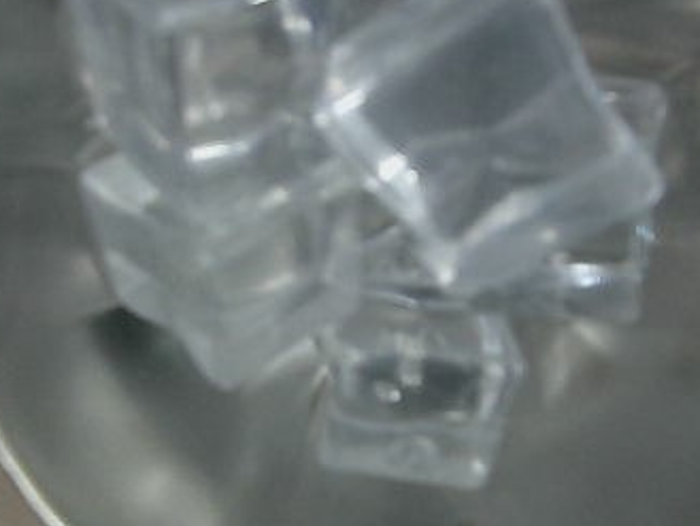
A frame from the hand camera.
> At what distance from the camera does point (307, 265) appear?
12 cm
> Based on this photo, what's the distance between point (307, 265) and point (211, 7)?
3 cm
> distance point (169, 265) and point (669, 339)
7 cm
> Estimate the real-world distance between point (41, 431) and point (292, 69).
5 cm
